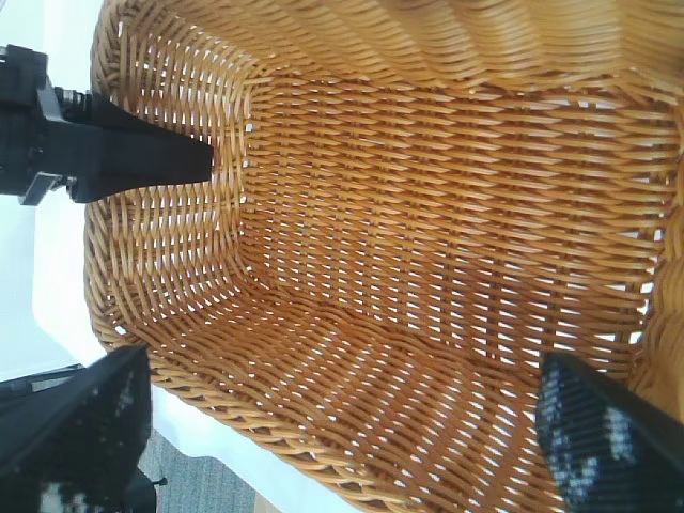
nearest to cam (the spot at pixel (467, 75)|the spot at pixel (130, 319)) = the spot at pixel (467, 75)
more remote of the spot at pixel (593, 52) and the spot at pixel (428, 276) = the spot at pixel (428, 276)
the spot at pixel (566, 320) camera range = 0.256 meters
